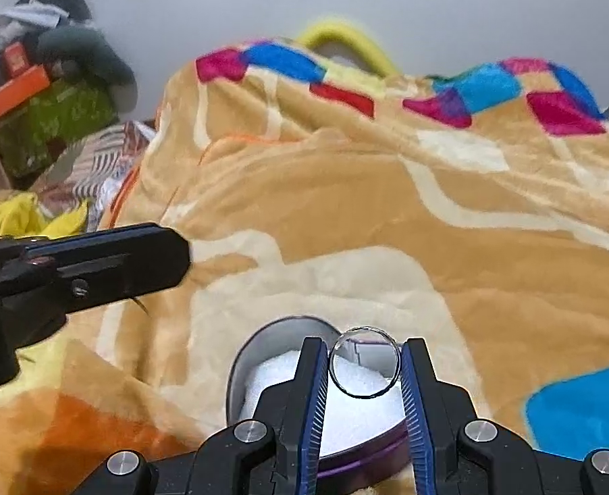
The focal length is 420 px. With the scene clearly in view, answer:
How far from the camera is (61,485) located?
163 millimetres

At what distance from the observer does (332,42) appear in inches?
51.58

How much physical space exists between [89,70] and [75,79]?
7.2 cm

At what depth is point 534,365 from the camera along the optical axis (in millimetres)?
192

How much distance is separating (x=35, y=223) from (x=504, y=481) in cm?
82.9

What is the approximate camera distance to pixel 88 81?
1.525 meters

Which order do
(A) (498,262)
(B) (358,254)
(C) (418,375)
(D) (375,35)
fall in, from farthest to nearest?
1. (D) (375,35)
2. (B) (358,254)
3. (A) (498,262)
4. (C) (418,375)

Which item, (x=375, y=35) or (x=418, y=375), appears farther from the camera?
(x=375, y=35)

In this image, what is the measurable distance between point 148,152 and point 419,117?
17.38 inches

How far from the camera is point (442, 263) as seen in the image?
0.267 meters

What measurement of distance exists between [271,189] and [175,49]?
146.3 centimetres

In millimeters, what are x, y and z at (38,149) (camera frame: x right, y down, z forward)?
(-1094, -389, 1414)

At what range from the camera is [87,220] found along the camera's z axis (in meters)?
0.668

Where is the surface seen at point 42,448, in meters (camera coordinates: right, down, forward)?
(-0.149, 0.108, 0.177)

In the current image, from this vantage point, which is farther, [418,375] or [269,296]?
[269,296]

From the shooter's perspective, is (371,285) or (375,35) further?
(375,35)

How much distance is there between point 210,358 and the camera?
0.822ft

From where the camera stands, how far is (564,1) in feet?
3.217

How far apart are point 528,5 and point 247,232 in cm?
129.5

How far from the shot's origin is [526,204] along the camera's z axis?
0.988ft

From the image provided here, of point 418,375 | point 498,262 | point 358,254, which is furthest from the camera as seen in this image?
point 358,254

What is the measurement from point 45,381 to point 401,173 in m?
0.305

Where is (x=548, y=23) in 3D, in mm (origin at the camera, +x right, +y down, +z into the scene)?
(775, -749, 1054)
